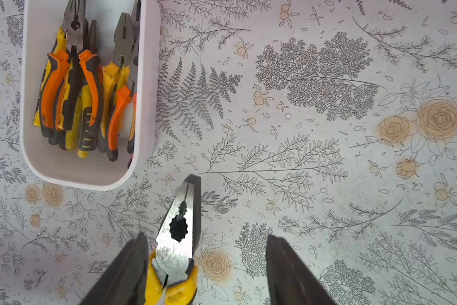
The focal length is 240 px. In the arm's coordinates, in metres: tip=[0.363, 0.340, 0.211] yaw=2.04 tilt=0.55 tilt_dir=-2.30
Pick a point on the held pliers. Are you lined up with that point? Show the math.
Held pliers: at (176, 241)
Where the gripper would land: (239, 172)
Error right in the image ≈ -0.025 m
Error up in the image ≈ -0.013 m
Image right, in the arm's axes = (cos(yaw), sin(yaw)) = (cos(2.04), sin(2.04)) = (-0.452, 0.892)
Image up, in the arm's axes = (-sin(yaw), cos(yaw)) = (-0.892, -0.452)
Move = error right * image right + error up * image up = -0.025 * (-0.452, 0.892) + (-0.013) * (-0.892, -0.452) = (0.023, -0.016) m
Target = tip + move = (0.363, 0.340) + (0.023, -0.016) = (0.386, 0.324) m
Length of the move = sqrt(0.023^2 + (-0.016)^2) = 0.028 m
Lined up (within 0.02 m)? 0.028 >= 0.02, so no
